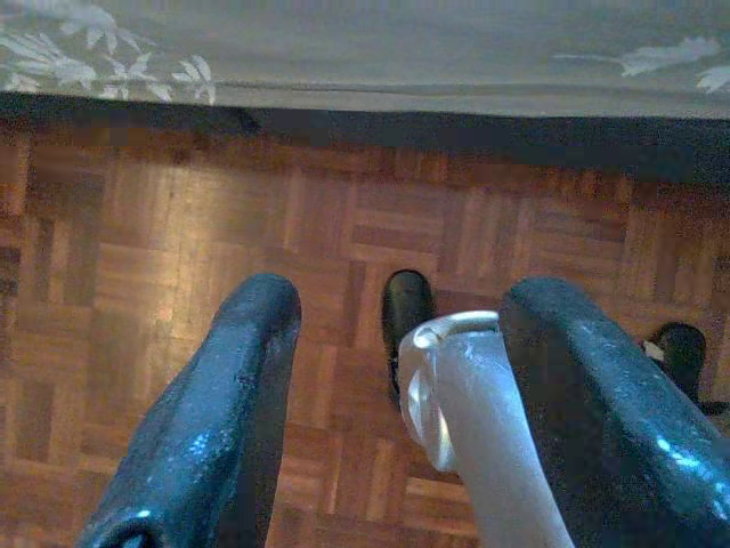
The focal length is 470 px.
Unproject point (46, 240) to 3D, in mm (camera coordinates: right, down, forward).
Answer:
(-489, -48, 703)

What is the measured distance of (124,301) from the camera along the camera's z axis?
0.698 m

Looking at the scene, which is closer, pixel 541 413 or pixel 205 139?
pixel 541 413

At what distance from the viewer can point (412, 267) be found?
2.203ft

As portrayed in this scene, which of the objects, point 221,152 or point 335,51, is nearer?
point 335,51

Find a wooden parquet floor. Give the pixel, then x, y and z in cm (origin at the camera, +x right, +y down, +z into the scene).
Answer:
(171, 241), at (-28.9, -4.5, 68.7)

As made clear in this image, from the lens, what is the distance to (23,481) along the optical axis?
28.94 inches

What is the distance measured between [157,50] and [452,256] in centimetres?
44.2

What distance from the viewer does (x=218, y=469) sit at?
5.5cm

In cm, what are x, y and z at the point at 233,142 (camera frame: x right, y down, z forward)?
(-19.2, -18.8, 66.9)

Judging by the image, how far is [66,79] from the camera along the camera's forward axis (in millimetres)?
447

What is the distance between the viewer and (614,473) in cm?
6.2

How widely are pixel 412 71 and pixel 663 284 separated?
1.689ft

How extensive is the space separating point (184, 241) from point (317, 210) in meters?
0.206

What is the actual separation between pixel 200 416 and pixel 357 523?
0.742 meters

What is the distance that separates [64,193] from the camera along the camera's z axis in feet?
2.276

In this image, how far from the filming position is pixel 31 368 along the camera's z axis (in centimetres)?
72.1

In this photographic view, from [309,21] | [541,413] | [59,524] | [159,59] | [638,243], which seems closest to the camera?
[541,413]
